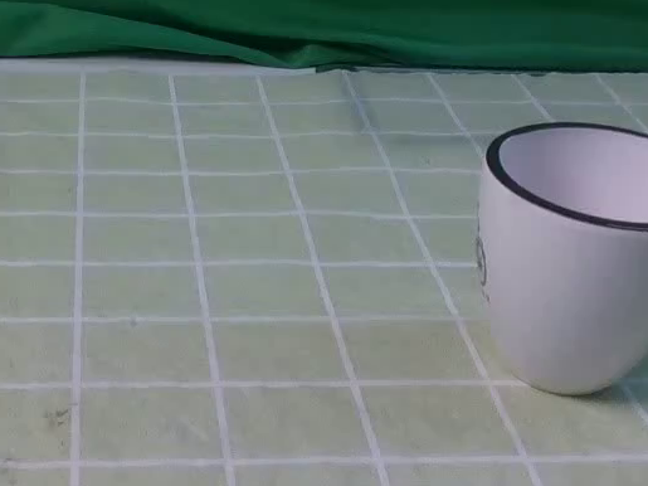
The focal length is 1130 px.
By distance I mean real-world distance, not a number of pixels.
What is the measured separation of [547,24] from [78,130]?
0.275 m

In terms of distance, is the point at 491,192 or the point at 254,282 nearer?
the point at 491,192

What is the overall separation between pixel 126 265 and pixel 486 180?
0.146 metres

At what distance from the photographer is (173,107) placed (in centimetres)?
57.0

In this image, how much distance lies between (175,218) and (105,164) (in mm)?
57

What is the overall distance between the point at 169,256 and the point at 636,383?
7.06 inches

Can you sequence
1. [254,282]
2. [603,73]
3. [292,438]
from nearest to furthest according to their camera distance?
1. [292,438]
2. [254,282]
3. [603,73]

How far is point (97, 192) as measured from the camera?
0.486m

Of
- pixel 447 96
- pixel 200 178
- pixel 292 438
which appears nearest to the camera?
pixel 292 438

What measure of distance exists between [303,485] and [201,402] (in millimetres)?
48

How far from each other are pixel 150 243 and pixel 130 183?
5.3 cm

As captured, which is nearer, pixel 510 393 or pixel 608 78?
pixel 510 393

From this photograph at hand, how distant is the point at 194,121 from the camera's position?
559 mm

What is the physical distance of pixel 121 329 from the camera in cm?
40.1

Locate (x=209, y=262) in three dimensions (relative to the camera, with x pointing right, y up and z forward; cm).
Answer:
(-4.5, -0.8, 44.7)

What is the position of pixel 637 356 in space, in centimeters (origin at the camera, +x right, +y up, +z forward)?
(10.3, -3.8, 38.9)

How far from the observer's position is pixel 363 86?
0.615 m

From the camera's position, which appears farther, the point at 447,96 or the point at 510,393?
the point at 447,96

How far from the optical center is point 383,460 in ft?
1.169

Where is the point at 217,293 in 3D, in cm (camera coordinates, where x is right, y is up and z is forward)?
(-4.0, -1.9, 42.8)

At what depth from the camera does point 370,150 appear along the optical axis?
549mm

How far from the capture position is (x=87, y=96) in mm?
572

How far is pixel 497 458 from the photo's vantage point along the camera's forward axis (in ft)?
1.196
